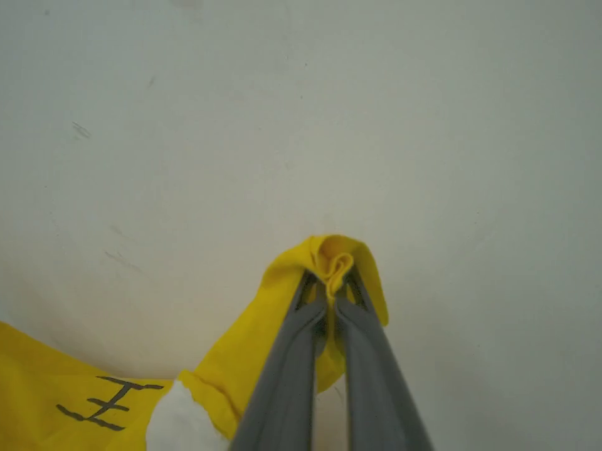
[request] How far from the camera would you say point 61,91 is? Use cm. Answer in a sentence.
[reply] It's about 20.1 cm away.
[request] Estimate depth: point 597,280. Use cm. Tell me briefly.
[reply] 14.5 cm.
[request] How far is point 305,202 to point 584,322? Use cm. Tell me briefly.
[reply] Approximately 17.1 cm.
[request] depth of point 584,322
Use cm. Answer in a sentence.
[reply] It's roughly 15.4 cm from the lens.
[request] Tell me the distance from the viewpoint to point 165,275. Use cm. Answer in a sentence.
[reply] It's roughly 23.3 cm from the lens.
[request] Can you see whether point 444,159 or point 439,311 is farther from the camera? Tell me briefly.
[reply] Point 439,311, by depth.
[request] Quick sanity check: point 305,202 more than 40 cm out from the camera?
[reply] No.
